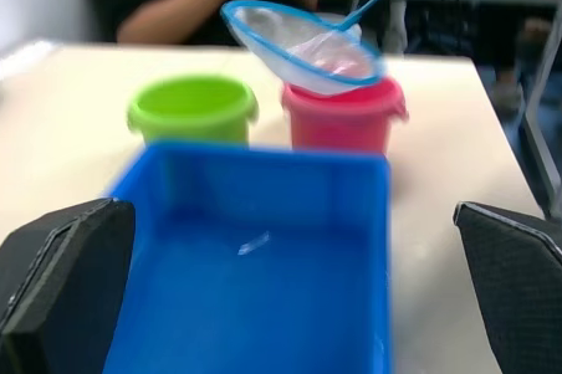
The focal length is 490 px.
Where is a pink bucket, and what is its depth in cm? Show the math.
Position in the image: (350, 121)
Edges: (291, 122), (407, 113)
Size in the image = √((407 - 291)² + (122 - 113)²) = 116 px
Physical size ≈ 10.7 cm
Depth = focal length × physical size / size in the image = 490 × 10.7 / 116 = 45.2 cm
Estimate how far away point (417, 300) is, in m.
0.36
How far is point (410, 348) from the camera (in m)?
0.32
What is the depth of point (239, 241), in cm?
40.0
